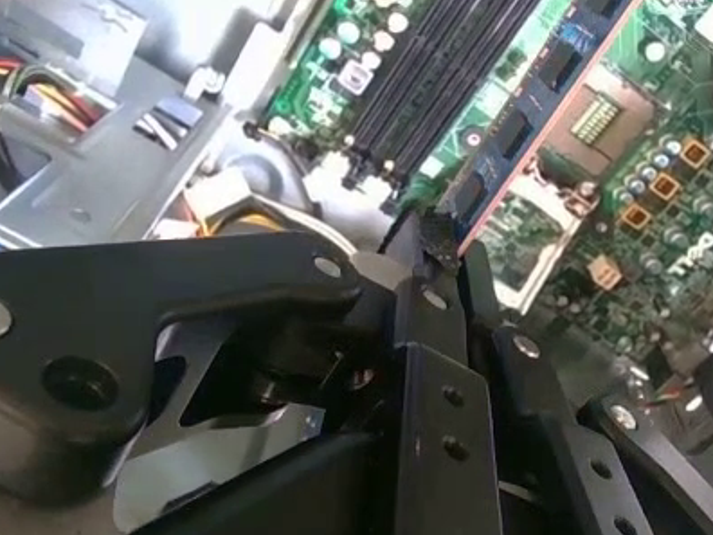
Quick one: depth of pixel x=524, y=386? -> Depth: 4.3 inches.
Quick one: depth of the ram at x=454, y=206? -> Depth: 6.5 inches.
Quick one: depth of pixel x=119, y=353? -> Depth: 3.0 inches.
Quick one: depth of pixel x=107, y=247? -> Depth: 3.6 inches.
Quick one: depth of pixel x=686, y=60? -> Depth: 11.3 inches.
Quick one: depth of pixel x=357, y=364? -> Depth: 4.5 inches.
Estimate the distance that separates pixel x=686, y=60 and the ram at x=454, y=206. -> Looks like 7.1 inches.
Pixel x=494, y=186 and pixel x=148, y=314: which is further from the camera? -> Pixel x=494, y=186 is deeper.
